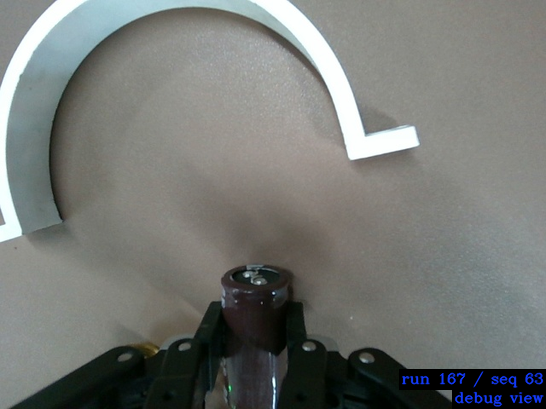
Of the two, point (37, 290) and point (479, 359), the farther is point (37, 290).
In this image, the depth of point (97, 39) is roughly 0.149 m.
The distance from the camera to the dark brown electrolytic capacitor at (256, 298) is 0.135 m.
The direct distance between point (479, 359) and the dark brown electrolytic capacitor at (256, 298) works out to 0.113 m.
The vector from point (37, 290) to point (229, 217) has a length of 0.121 m.
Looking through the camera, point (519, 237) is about 0.144 m away.
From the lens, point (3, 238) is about 0.150 m away.
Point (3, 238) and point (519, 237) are 0.232 m apart.
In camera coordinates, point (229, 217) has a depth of 0.160 m.
